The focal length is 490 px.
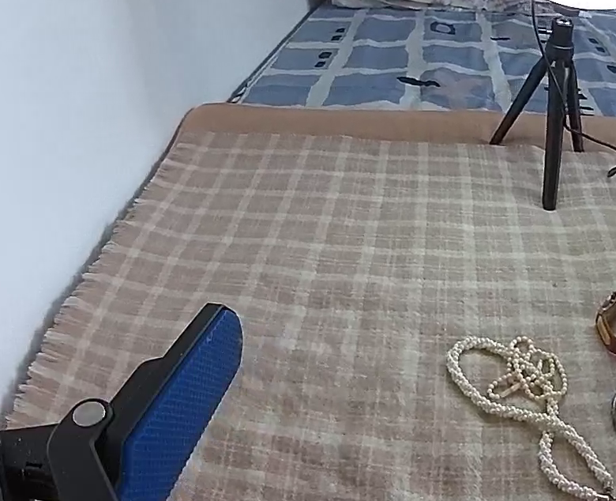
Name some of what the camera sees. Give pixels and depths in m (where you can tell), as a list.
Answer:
- checked blanket (319,244): 0.479 m
- pearl necklace (528,390)

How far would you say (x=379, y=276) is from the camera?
1.441 ft

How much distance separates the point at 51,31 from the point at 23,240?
19.8 centimetres

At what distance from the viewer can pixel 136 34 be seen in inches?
21.17

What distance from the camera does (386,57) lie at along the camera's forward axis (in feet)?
2.85

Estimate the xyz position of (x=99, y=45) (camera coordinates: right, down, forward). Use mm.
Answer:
(-247, -210, 477)

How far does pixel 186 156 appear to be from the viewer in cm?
62.6

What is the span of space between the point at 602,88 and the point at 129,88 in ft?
2.48

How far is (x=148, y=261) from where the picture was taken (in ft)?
1.59

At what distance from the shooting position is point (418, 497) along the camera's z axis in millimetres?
289

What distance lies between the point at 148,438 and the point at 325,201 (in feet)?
1.51

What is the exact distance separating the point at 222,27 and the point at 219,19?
0.65 inches

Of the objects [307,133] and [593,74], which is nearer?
[307,133]

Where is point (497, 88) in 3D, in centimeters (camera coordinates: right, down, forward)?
(30.9, -26.7, 73.0)

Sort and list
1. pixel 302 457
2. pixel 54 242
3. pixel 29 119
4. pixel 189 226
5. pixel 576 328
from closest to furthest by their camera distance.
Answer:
pixel 302 457
pixel 576 328
pixel 29 119
pixel 54 242
pixel 189 226

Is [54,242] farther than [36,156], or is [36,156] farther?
[54,242]

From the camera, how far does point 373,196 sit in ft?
1.73

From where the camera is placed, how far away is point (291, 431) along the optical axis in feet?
1.12
